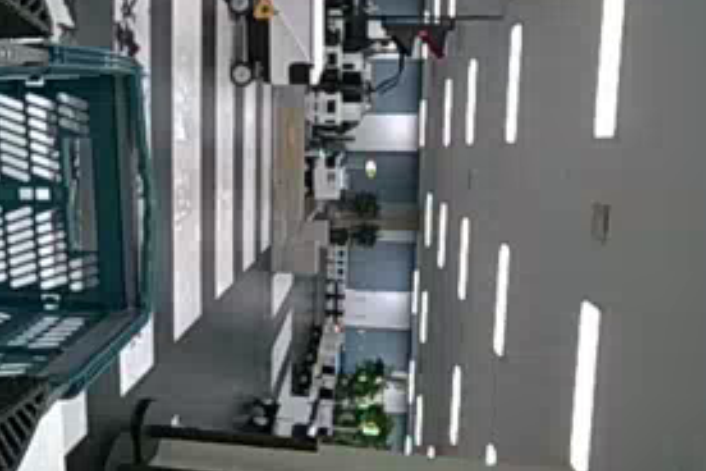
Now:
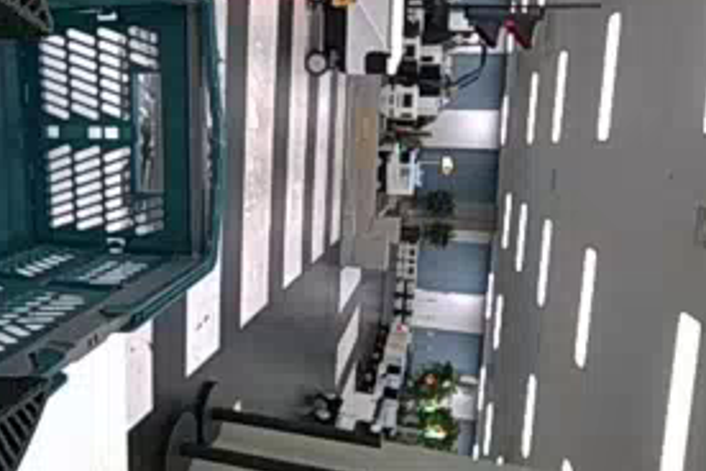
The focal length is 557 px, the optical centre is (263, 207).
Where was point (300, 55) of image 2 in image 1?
[225, 65]
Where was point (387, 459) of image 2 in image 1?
[323, 462]
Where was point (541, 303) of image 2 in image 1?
[462, 297]
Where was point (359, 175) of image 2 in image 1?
[287, 181]
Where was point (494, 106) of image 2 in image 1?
[413, 109]
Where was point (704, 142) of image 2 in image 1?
[596, 145]
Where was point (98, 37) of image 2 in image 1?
[26, 102]
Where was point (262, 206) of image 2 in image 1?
[192, 218]
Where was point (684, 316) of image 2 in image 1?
[585, 304]
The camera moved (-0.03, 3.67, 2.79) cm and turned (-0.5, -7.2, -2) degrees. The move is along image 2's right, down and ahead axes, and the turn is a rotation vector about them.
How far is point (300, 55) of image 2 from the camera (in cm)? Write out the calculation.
Same point in image 1: (225, 65)
Lens distortion: small
With the camera's turn undone = (225, 65) rotated by (0.5, 7.2, 2) degrees = (300, 60)
Disparity in y = 60 − 55 = 5 px, too small to triangulate
Depth by eye ≈ 419.6 cm
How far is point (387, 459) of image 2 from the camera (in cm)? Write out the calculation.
Same point in image 1: (323, 462)
Lens distortion: small
With the camera's turn undone = (323, 462) rotated by (0.5, 7.2, 2) degrees = (386, 465)
Disparity in y = 465 − 459 = 6 px, too small to triangulate
Depth by eye ≈ 283.6 cm
